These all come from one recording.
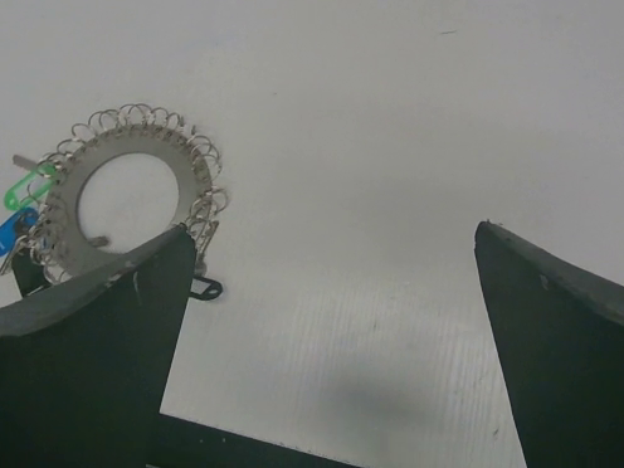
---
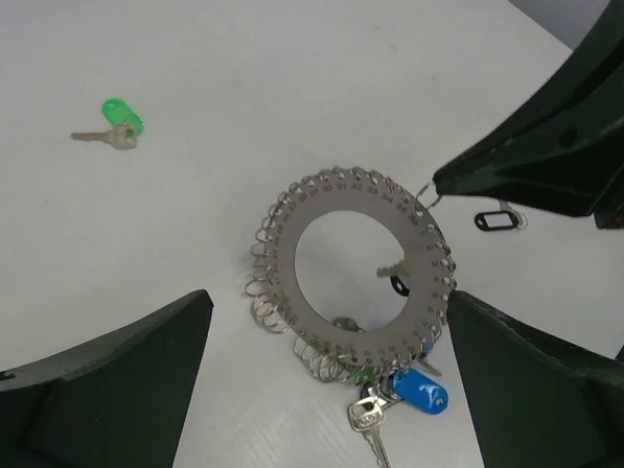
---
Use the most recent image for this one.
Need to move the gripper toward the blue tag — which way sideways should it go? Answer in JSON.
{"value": "right"}
